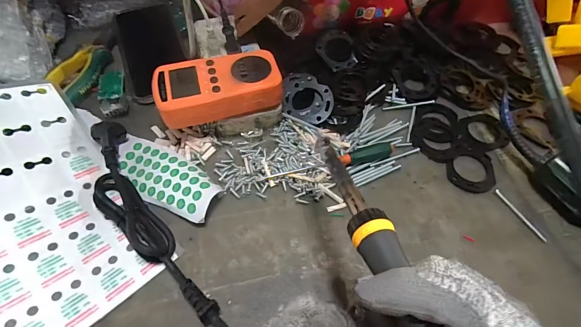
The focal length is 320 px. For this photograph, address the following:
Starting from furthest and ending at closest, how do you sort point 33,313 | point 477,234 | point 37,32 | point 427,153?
point 37,32, point 427,153, point 477,234, point 33,313

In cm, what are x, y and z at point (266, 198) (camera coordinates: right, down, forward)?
(-2.5, 3.6, 33.1)

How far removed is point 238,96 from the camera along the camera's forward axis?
32.5 centimetres

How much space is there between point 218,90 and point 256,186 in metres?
0.10

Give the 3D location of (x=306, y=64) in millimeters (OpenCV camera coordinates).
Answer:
(22, -134, 436)

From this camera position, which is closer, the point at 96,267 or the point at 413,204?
the point at 96,267

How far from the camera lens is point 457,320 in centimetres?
12.8

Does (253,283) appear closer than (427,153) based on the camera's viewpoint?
Yes

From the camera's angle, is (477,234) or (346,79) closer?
(477,234)

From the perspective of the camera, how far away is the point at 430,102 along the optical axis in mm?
395

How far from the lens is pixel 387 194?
0.34 meters

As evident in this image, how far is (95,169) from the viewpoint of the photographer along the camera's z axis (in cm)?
33.5

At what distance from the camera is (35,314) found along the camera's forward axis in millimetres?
256

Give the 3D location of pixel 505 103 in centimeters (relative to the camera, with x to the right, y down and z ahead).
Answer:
(23.7, -6.6, 35.5)

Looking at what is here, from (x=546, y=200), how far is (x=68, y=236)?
1.546 feet

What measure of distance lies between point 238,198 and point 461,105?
0.987ft

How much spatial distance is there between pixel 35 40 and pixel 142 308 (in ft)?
1.15

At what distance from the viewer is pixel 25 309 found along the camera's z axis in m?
0.26

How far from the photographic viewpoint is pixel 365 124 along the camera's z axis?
1.234ft

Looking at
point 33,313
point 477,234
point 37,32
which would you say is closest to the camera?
point 33,313

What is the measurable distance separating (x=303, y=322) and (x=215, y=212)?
18.4cm

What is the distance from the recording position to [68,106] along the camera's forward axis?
360 mm

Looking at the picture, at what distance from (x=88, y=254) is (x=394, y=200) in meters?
0.30
